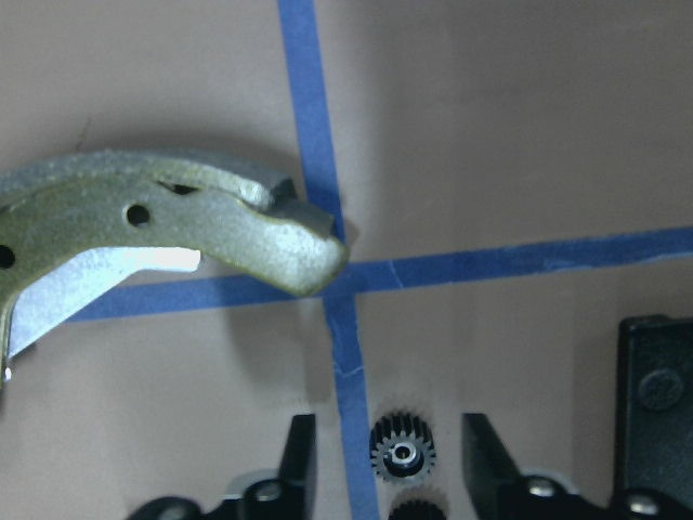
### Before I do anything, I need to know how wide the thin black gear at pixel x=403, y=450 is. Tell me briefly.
The thin black gear at pixel x=403, y=450 is roughly 2.1 cm across.

